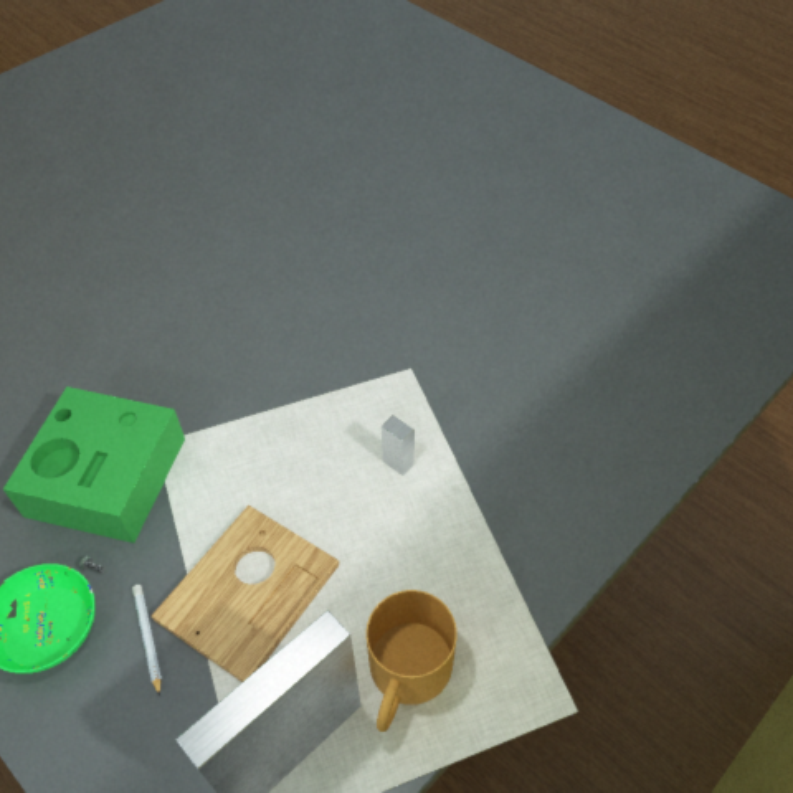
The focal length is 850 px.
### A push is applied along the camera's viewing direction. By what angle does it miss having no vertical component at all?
About 53°

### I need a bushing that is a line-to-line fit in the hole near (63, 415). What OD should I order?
About 1.8 cm

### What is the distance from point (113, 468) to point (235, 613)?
About 19.9 cm

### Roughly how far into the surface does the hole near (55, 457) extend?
About 2.0 cm

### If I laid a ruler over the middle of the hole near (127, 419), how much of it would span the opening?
About 1.9 cm

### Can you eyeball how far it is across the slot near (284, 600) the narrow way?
About 3.0 cm

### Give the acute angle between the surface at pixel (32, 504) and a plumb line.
About 0°

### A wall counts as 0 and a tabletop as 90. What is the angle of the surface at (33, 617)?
About 90°

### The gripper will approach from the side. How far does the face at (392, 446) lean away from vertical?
About 0°

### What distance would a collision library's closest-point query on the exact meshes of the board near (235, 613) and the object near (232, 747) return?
About 6.0 cm

